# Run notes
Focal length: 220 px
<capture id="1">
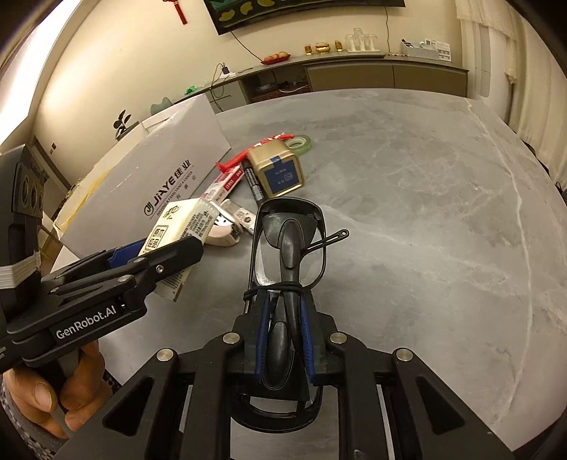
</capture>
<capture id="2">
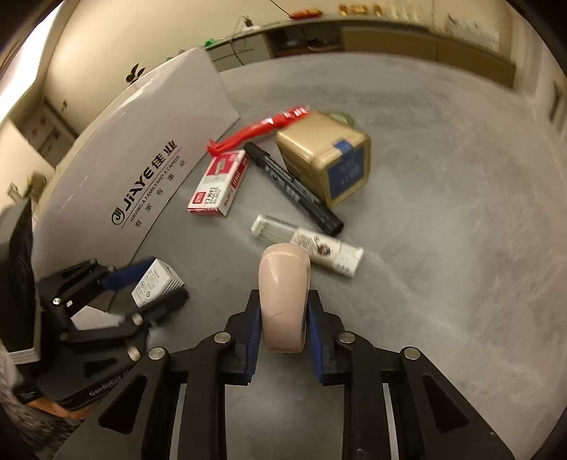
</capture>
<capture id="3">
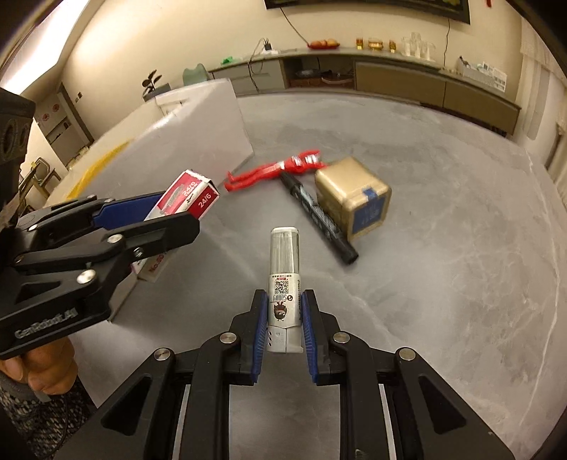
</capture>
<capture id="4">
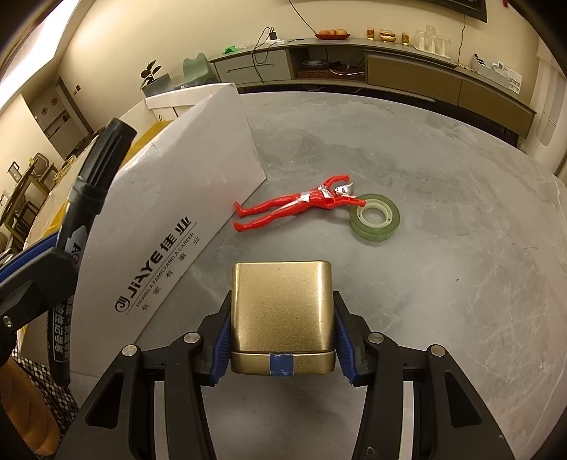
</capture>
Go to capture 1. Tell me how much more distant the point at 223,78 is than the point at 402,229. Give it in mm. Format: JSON {"result_mm": 1100}
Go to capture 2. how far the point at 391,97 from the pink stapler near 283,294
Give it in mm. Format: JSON {"result_mm": 236}
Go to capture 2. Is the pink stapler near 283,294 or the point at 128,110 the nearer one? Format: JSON {"result": "pink stapler near 283,294"}
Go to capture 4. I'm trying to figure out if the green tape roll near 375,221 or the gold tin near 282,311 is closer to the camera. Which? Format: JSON {"result": "gold tin"}
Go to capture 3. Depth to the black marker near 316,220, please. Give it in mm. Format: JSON {"result_mm": 204}
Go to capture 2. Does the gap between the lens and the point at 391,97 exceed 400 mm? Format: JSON {"result": false}
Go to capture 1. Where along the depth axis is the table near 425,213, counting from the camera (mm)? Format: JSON {"result_mm": 189}
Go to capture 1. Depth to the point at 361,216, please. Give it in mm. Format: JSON {"result_mm": 209}
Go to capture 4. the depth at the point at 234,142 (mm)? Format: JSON {"result_mm": 179}
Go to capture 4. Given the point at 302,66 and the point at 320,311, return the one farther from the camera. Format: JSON {"result": "point at 302,66"}
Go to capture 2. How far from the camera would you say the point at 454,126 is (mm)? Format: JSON {"result_mm": 144}
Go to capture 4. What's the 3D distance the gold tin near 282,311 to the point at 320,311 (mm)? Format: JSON {"result_mm": 16}
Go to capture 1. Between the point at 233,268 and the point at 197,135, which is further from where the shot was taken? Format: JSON {"result": "point at 197,135"}
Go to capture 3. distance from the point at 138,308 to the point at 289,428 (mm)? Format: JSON {"result_mm": 193}
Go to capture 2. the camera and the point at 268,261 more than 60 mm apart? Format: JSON {"result": true}
